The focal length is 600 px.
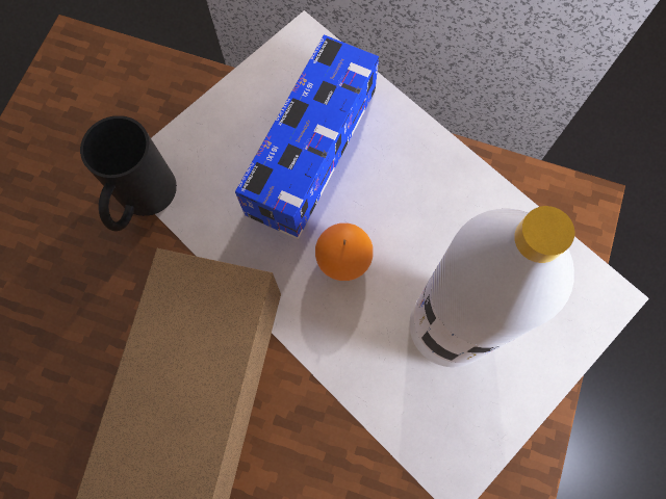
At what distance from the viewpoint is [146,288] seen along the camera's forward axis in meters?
0.560

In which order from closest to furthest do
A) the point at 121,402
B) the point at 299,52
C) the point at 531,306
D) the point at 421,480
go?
the point at 531,306
the point at 121,402
the point at 421,480
the point at 299,52

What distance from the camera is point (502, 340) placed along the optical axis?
451 millimetres

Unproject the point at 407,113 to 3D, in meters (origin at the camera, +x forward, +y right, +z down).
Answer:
(0.716, 0.089, -0.163)

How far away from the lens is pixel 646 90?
1515 mm

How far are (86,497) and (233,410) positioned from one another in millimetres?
140

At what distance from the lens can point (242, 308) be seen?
0.553m

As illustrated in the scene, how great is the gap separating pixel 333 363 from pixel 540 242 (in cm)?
33.5

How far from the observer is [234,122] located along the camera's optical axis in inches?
28.12

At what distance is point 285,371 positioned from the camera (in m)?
0.627

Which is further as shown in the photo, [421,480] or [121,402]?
[421,480]

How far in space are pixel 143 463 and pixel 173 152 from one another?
0.354 m

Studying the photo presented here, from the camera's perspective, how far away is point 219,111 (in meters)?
0.719

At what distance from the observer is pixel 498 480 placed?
594mm

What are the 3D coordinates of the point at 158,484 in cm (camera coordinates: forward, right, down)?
(50.8, -14.8, 20.0)

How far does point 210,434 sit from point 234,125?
364 mm

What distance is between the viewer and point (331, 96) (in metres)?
0.644

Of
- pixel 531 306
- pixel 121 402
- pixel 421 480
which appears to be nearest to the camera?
pixel 531 306

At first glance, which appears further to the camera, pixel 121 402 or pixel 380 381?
pixel 380 381

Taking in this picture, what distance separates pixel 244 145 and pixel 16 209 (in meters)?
0.270

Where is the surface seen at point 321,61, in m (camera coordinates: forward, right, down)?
(0.656, -0.013, -0.206)

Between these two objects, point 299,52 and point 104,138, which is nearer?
point 104,138

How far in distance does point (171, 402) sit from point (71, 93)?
0.421 m
